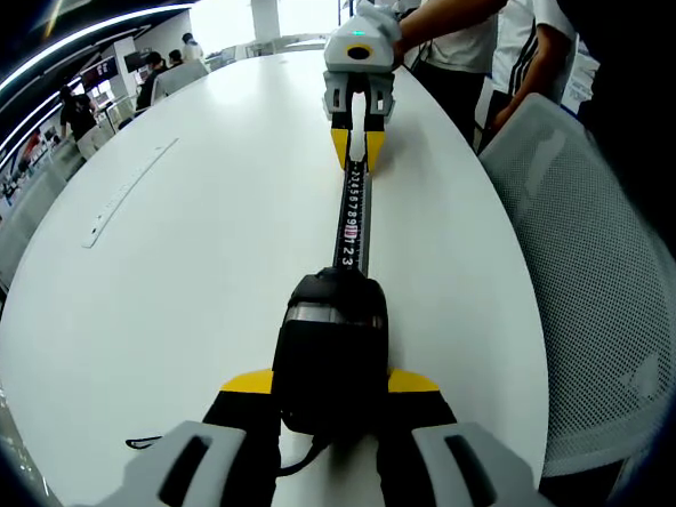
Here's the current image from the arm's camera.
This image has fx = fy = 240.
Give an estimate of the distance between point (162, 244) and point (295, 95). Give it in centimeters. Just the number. 47.2
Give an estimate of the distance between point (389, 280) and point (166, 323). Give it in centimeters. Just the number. 19.7
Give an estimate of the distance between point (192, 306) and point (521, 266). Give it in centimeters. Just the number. 31.7
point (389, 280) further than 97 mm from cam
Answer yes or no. yes
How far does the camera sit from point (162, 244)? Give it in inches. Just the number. 8.5
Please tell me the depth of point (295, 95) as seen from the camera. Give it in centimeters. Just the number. 49.0
